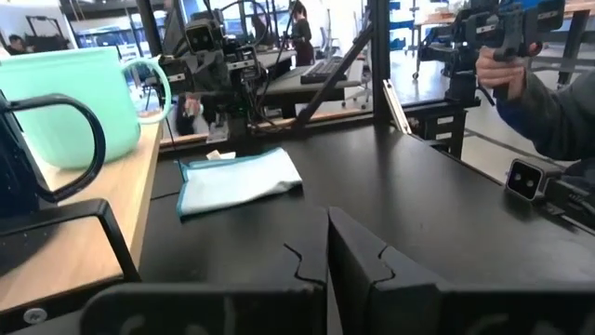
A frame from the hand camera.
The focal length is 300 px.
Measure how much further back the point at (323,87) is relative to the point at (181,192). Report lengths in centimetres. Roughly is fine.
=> I'd say 23 centimeters.
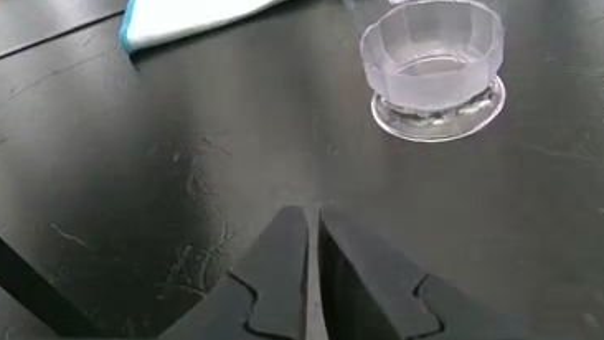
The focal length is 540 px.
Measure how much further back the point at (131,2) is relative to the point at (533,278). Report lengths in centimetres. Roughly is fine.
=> I'd say 24 centimeters.
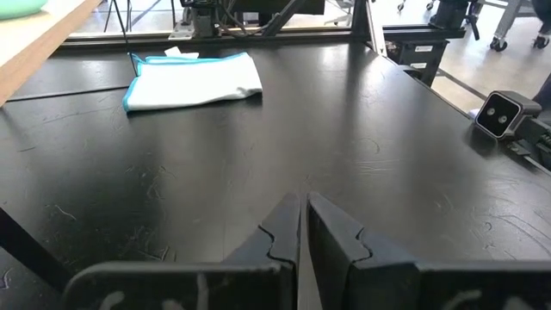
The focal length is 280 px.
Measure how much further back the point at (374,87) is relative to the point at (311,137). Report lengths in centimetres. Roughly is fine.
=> I'd say 11 centimeters.
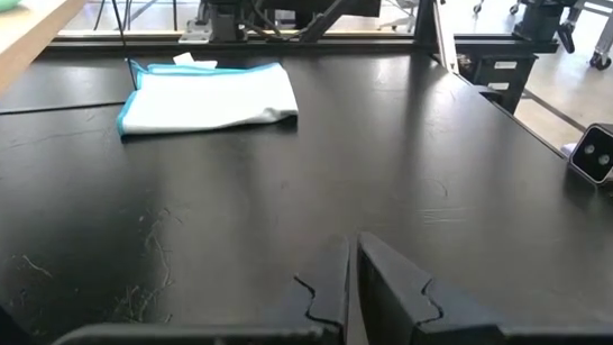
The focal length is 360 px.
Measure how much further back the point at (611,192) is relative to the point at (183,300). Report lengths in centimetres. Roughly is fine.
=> I'd say 9 centimeters.
